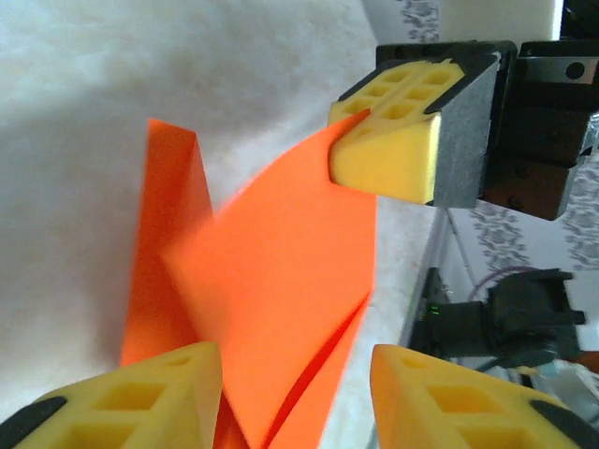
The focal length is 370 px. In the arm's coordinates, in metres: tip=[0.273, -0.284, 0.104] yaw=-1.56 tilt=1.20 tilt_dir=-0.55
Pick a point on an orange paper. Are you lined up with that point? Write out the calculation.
Orange paper: at (273, 273)
Where the gripper would land if it went straight down: (109, 374)
Error right in the image ≈ 0.006 m
Error up in the image ≈ 0.028 m
Image right, in the arm's axes = (cos(yaw), sin(yaw)) = (cos(-1.56), sin(-1.56)) = (0.011, -1.000)
Image up, in the arm's axes = (-sin(yaw), cos(yaw)) = (1.000, 0.011)
Move = error right × image right + error up × image up = 0.006 × (0.011, -1.000) + 0.028 × (1.000, 0.011) = (0.028, -0.006) m
Target = tip + move = (0.273, -0.284) + (0.028, -0.006) = (0.301, -0.290) m
Distance to move = √(0.028² + (-0.006)²) = 0.029 m
Lined up (within 0.02 m)? 0.029 ≥ 0.02, so no
